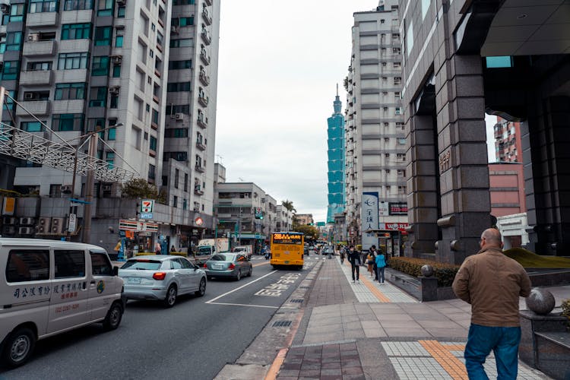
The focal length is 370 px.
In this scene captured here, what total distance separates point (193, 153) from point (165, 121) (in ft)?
18.1

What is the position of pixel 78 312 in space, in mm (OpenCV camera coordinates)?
(-4021, 2392, 7270)

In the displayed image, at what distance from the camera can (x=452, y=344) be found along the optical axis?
6770 mm

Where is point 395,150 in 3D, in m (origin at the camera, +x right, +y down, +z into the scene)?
(19.03, -6.73, 64.19)

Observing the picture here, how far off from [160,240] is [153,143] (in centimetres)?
1196

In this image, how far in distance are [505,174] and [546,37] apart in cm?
3895

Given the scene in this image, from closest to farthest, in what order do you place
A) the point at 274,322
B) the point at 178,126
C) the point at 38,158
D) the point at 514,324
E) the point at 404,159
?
1. the point at 514,324
2. the point at 274,322
3. the point at 38,158
4. the point at 178,126
5. the point at 404,159

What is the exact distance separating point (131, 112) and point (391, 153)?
1674 inches

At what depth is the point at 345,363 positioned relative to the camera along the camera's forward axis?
19.3 feet

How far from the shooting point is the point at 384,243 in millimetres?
40875

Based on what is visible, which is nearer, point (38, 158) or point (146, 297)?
point (146, 297)

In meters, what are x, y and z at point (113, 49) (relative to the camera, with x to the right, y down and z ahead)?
(-18.33, -15.08, 39.91)

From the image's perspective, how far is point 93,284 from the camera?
306 inches

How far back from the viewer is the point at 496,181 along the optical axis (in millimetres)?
49188

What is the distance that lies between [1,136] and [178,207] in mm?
23794

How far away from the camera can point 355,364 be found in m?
5.82

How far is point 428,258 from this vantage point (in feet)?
63.7

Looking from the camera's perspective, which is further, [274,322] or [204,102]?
[204,102]

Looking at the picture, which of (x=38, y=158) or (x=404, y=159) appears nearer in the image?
(x=38, y=158)

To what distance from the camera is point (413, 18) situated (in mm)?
21469

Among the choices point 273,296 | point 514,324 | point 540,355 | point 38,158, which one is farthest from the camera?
point 38,158

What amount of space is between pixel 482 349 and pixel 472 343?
11 centimetres

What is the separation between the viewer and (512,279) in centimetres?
394
